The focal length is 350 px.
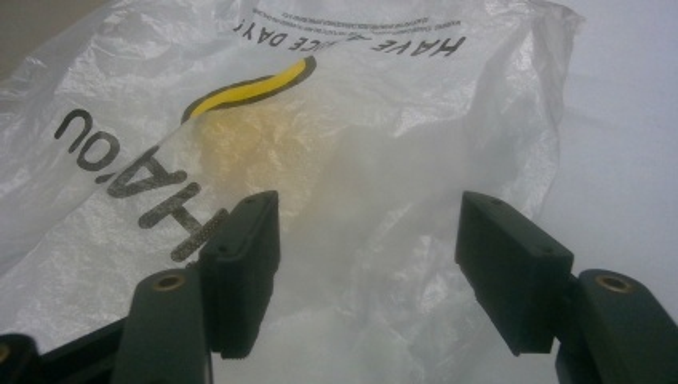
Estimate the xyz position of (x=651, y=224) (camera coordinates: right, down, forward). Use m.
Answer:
(0.159, 0.017, 0.175)

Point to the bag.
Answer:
[384,151]

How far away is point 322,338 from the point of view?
0.155 m

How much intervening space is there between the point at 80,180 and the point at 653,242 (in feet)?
1.092

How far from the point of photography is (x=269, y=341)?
0.519 ft

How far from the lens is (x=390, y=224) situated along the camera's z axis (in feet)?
0.575

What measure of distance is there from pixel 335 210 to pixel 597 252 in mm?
130

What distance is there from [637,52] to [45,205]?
0.431m

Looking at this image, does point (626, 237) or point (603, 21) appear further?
point (603, 21)

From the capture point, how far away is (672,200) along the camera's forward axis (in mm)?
183

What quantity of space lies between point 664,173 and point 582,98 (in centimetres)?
7.1

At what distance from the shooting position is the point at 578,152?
208 millimetres

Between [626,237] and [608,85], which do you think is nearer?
[626,237]

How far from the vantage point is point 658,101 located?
22.9 cm

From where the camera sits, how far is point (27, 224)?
0.209 meters

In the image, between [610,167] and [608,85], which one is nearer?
[610,167]

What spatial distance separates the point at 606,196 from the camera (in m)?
0.188

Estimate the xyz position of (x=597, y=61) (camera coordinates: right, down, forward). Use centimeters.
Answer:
(19.6, -9.9, 26.1)
